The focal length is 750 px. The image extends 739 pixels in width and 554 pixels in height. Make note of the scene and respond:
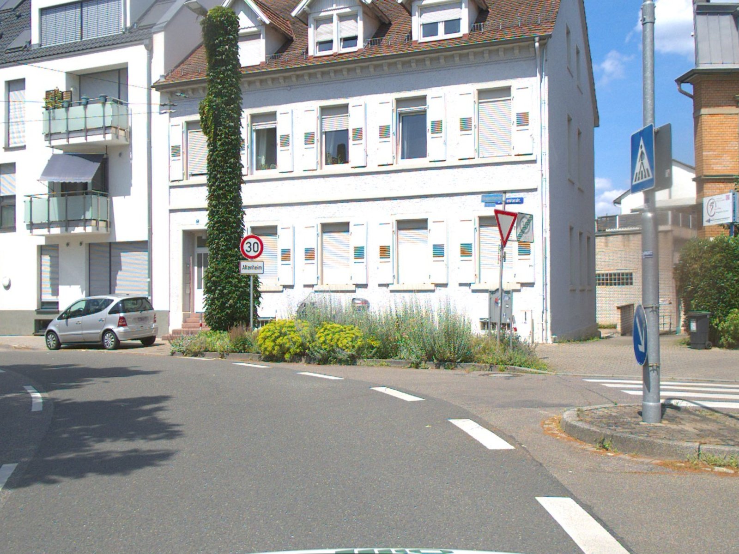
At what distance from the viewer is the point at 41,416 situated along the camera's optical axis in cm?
882

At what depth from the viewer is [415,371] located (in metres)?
14.4

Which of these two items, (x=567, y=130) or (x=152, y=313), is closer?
(x=152, y=313)

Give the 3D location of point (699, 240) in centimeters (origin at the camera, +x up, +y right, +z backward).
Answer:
(94, 889, -2032)

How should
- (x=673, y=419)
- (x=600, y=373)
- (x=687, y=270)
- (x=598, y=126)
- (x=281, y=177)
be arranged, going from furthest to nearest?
(x=598, y=126) → (x=281, y=177) → (x=687, y=270) → (x=600, y=373) → (x=673, y=419)

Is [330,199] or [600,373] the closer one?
[600,373]

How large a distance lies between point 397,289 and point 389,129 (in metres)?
4.74

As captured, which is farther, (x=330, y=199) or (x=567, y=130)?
(x=567, y=130)

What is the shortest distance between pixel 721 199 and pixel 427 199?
816 cm

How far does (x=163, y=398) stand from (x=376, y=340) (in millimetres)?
6424

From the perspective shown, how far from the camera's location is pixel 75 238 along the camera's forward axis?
2745 cm

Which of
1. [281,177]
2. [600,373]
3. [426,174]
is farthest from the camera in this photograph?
[281,177]

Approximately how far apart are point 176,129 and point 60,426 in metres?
19.2

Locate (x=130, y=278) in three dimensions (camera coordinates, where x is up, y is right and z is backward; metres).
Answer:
(-0.06, -8.65, -26.76)

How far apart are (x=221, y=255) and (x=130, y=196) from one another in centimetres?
895

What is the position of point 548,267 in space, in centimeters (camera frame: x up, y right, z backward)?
(26, 510, -2137)

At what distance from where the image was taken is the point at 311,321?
1623 centimetres

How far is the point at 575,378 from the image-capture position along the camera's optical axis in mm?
13026

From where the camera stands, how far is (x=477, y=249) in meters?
22.1

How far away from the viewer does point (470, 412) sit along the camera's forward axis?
8752 mm

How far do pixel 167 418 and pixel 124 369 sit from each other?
727 centimetres

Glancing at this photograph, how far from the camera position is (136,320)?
2226 centimetres

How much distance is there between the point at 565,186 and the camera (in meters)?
24.1
